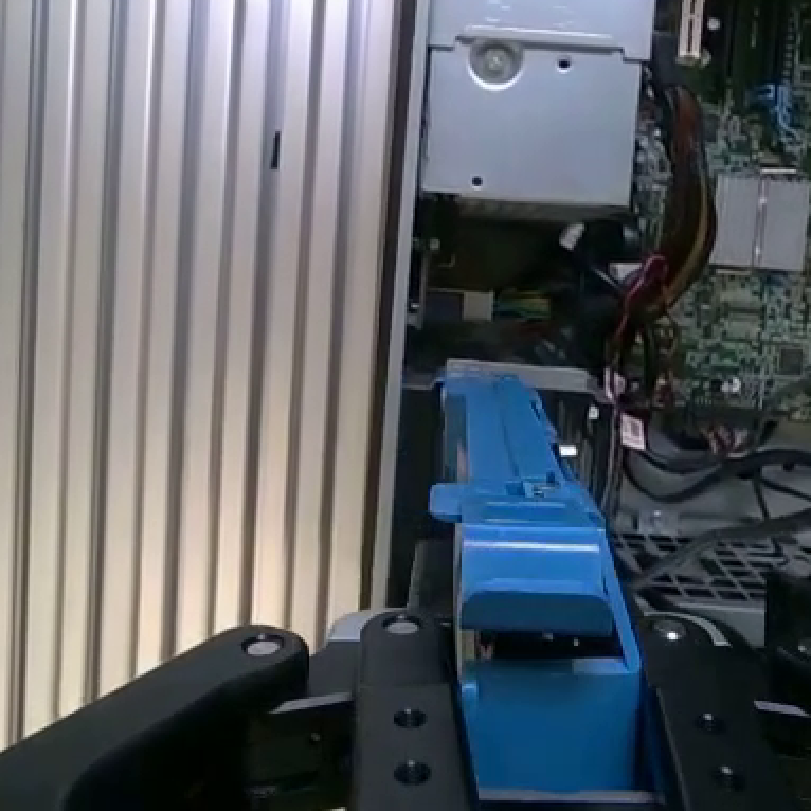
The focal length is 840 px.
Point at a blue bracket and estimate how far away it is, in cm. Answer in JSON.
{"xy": [551, 718], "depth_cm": 10.1}
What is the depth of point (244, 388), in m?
0.44
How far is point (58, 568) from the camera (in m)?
0.45
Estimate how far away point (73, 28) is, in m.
0.44
